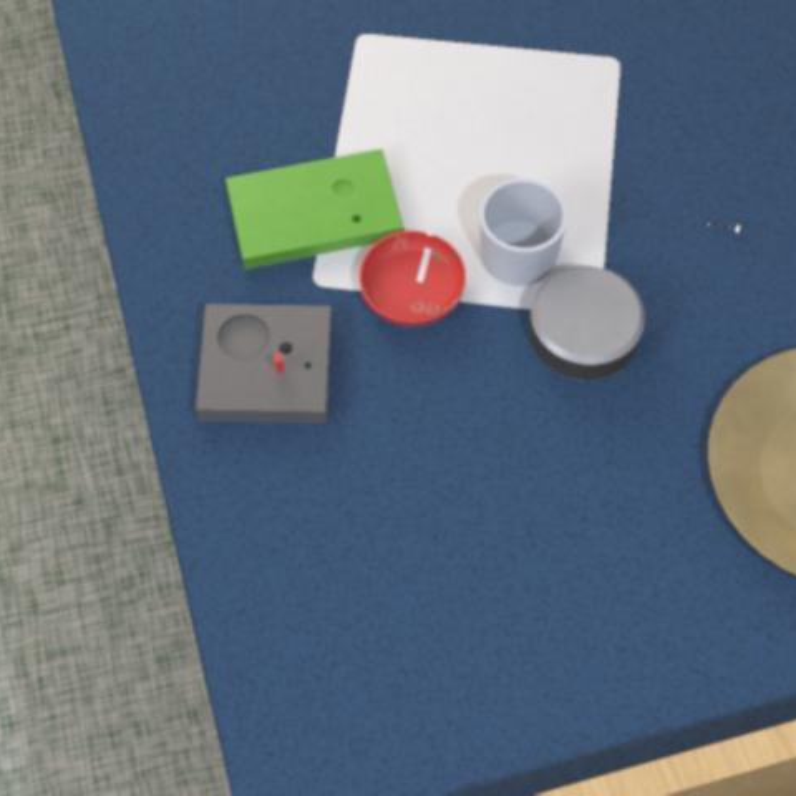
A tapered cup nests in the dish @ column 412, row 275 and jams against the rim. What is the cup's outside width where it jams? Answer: Approx. 3.1 inches
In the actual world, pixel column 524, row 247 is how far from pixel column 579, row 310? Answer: Approx. 2.5 inches
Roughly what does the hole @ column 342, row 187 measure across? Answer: Approx. 0.6 inches
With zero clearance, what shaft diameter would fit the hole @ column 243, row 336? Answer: Approx. 1.6 inches
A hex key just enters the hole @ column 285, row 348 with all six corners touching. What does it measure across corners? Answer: Approx. 0.4 inches
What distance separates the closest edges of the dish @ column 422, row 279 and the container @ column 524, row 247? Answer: Approx. 0.7 inches
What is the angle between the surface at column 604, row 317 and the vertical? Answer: Approx. 90 deg
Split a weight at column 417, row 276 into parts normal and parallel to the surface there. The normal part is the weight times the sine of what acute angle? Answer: Approx. 90 deg
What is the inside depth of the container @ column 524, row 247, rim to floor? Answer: Approx. 2.0 inches
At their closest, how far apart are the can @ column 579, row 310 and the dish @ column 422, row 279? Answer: Approx. 2.1 inches
